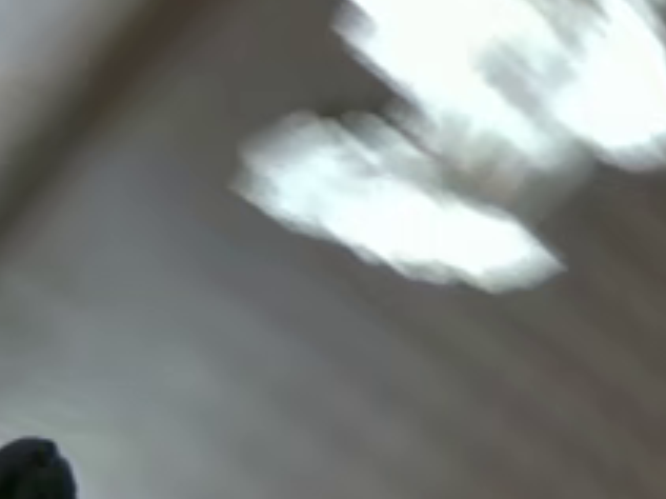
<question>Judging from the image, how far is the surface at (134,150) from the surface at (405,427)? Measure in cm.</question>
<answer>10.4cm</answer>
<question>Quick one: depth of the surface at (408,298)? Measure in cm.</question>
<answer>27.8cm</answer>
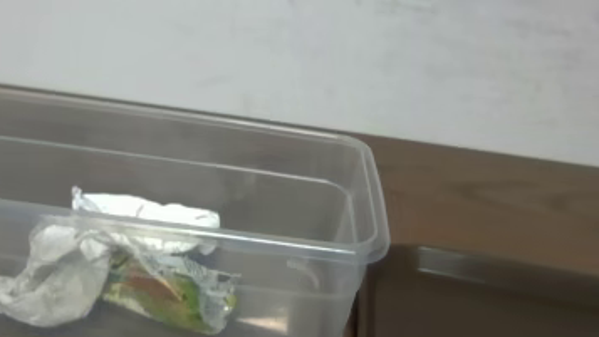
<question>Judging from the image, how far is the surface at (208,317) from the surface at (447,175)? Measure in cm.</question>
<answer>35.9cm</answer>
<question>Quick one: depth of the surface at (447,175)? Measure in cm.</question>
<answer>56.8cm</answer>
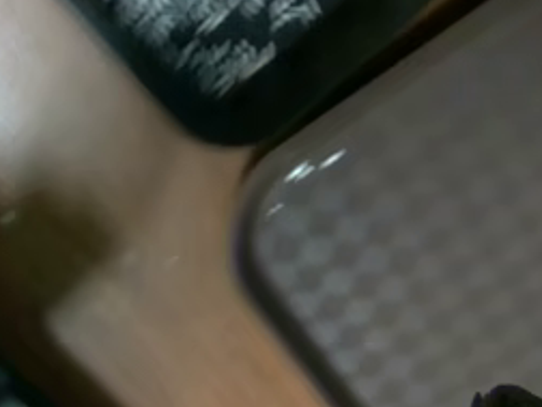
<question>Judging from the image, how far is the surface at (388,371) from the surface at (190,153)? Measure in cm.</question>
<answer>13.5cm</answer>
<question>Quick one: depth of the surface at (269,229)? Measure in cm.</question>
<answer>29.1cm</answer>
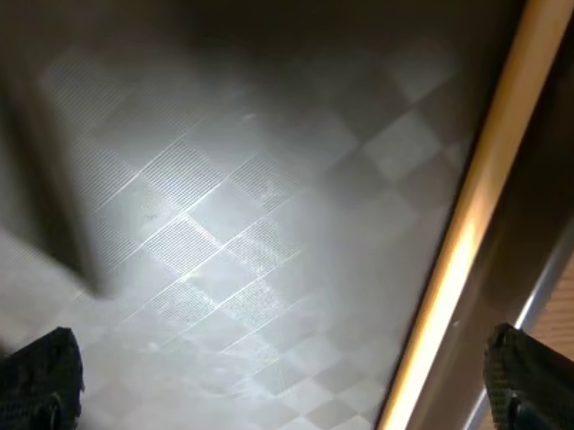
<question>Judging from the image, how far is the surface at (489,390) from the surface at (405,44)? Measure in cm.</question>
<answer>7.1cm</answer>
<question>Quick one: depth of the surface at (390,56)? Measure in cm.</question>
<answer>8.7cm</answer>
